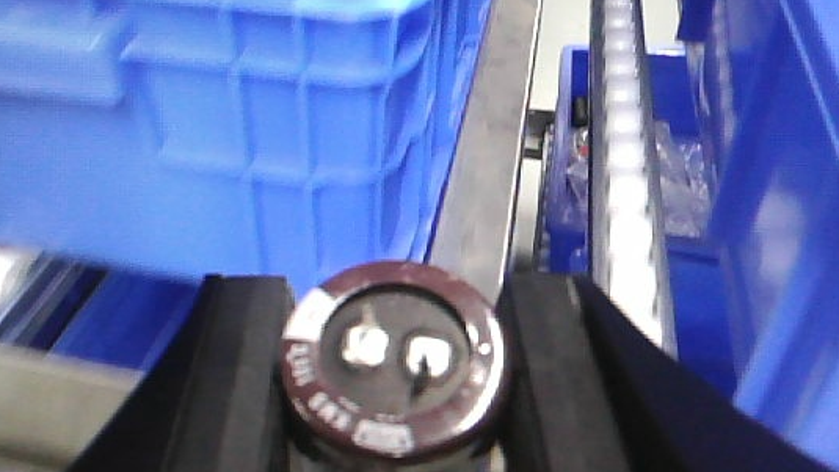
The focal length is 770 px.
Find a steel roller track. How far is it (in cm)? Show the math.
Position in the image: (617, 130)
Edges: (589, 99), (650, 93)
Apparent size = √((650 - 589)² + (99 - 93)²) = 61 px
Actual size ≈ 4.1 cm
Distance = focal length × actual size / apparent size = 770 × 4.1 / 61 = 51.8 cm
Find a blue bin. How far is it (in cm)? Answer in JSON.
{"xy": [206, 68], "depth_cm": 29.4}
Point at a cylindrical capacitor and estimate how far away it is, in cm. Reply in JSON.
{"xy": [391, 363], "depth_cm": 9.3}
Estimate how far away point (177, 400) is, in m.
0.084
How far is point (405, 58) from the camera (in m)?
0.291
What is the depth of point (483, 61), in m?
0.526
